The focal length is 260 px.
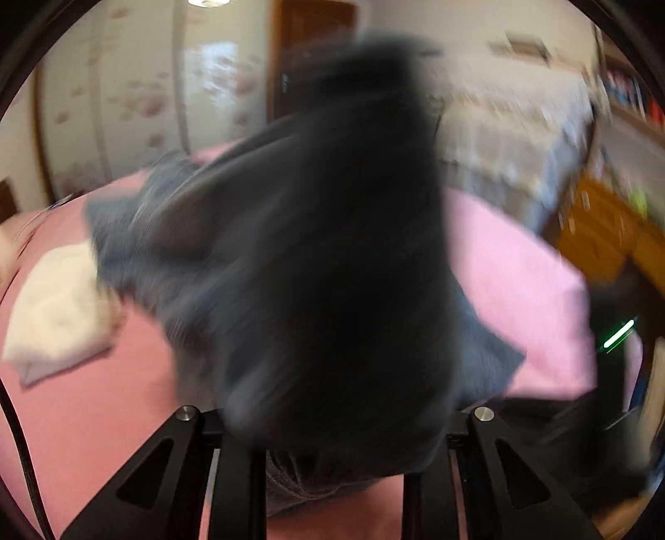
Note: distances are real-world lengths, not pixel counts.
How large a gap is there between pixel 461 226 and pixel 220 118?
1884 millimetres

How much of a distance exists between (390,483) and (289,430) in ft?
0.517

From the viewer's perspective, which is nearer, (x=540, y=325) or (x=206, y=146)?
(x=540, y=325)

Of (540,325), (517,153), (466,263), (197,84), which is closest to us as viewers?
(540,325)

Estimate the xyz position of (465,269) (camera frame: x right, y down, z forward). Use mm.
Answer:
(204, -20, 355)

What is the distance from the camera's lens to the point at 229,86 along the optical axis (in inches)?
53.90

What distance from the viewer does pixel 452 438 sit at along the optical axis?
66 mm

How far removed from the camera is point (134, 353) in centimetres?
20.5

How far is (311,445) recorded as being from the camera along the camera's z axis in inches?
2.45

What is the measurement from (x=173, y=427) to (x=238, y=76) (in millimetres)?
2130

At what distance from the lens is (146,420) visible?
0.162 metres

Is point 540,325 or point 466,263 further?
point 466,263

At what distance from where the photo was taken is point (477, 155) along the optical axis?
893 mm

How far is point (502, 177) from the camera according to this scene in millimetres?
839

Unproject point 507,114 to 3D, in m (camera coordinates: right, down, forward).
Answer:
(0.774, -0.745, 0.744)

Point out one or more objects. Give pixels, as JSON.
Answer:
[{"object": "raised denim", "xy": [333, 270]}, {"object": "folded white cloth", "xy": [58, 308]}]

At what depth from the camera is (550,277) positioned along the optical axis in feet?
1.164

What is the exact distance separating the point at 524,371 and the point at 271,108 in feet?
7.073
